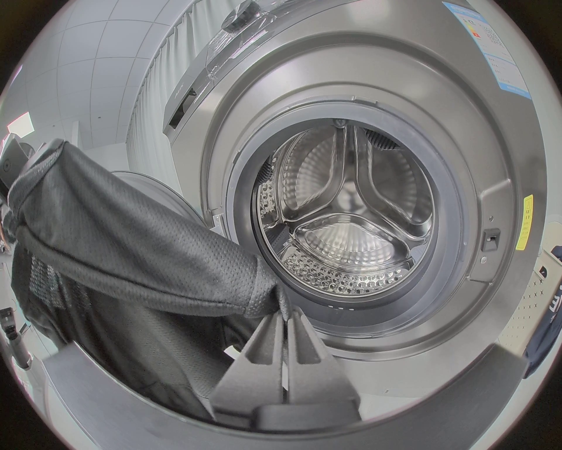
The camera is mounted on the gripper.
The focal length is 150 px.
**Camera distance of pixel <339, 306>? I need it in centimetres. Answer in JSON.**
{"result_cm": 26.4}

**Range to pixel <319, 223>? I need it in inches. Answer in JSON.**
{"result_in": 19.5}

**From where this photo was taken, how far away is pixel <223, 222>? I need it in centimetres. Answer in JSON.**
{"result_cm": 28.0}

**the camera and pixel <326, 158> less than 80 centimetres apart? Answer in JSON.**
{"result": true}

